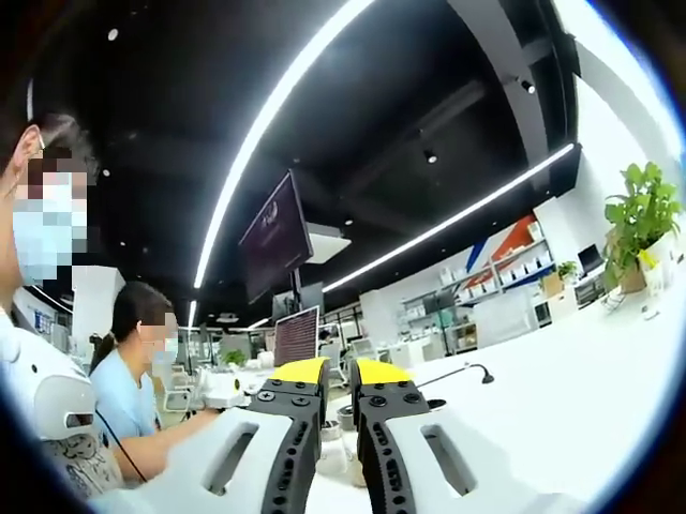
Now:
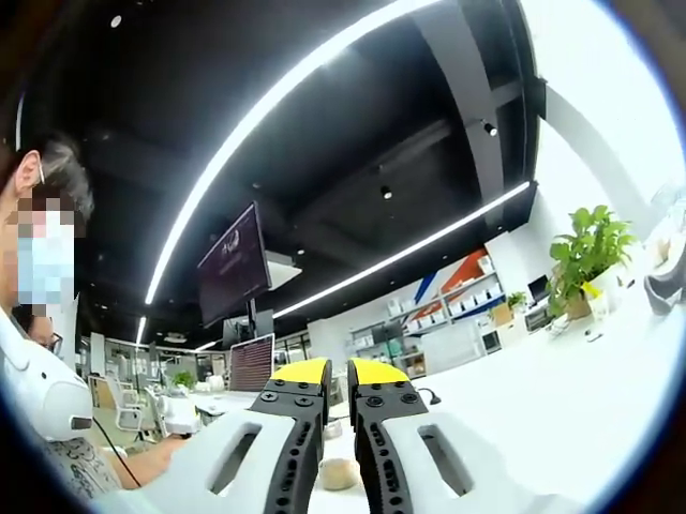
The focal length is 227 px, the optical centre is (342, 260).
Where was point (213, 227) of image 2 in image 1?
[255, 204]
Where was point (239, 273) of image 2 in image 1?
[280, 246]
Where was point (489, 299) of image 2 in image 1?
[539, 268]
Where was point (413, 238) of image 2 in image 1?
[461, 203]
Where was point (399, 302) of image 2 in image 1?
[450, 270]
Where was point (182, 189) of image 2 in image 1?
[220, 172]
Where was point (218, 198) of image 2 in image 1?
[258, 177]
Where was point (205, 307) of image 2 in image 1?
[248, 284]
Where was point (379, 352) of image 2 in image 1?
[431, 323]
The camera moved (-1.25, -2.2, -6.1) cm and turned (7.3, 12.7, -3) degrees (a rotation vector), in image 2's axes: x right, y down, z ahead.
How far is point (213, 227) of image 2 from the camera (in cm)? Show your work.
Match in image 1: (255, 204)
Lens distortion: too large to triangulate
Depth ~ 304.3 cm
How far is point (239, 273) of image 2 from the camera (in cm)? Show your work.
Match in image 1: (280, 246)
Lens distortion: too large to triangulate
Depth ~ 84.5 cm
